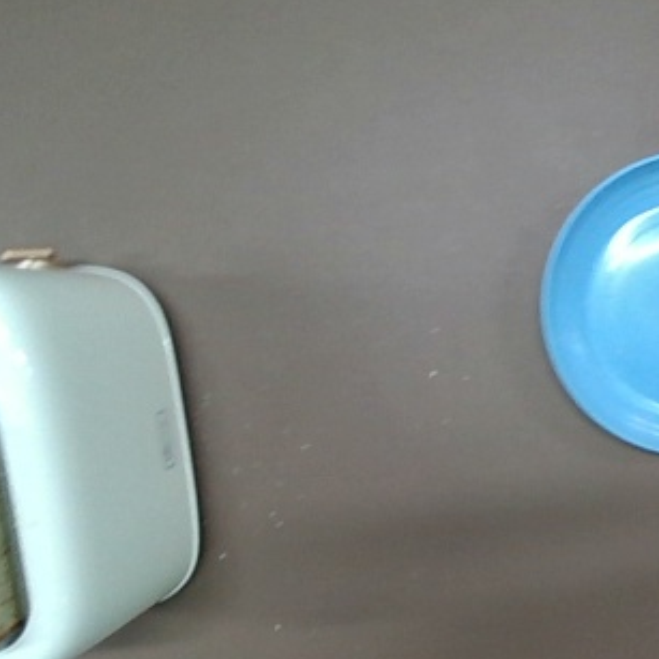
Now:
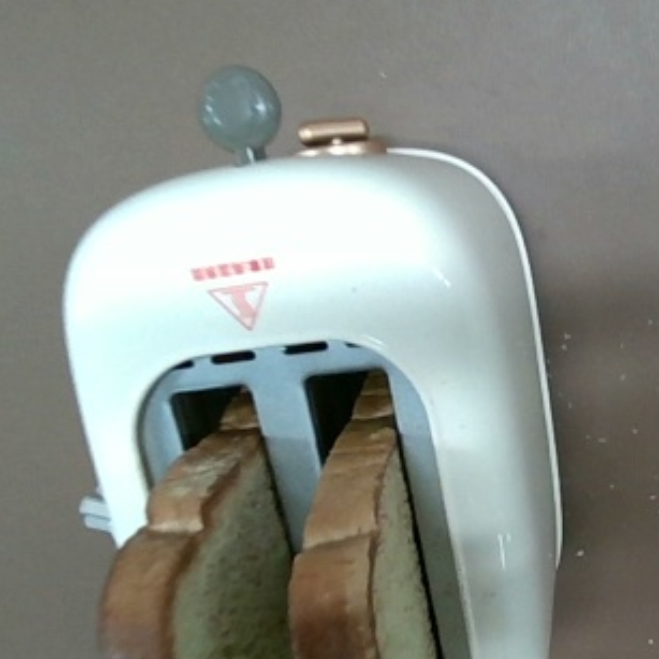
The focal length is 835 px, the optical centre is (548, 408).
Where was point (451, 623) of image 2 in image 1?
[15, 544]
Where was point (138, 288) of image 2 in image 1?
out of view
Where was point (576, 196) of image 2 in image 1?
[211, 300]
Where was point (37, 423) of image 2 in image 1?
out of view
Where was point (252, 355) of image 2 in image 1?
out of view
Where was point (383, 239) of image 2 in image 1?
out of view
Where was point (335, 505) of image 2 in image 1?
out of view
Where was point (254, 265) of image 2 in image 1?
out of view
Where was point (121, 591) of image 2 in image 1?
out of view
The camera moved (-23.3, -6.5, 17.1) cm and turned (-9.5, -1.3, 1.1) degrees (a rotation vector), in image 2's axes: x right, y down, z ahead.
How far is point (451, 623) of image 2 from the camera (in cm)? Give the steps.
Same point in image 1: (15, 544)
Lens distortion: too large to triangulate
Estimated depth: about 26.6 cm
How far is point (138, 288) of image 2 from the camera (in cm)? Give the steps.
Same point in image 1: out of view, so can't triangulate
Estimated depth: about 23.5 cm
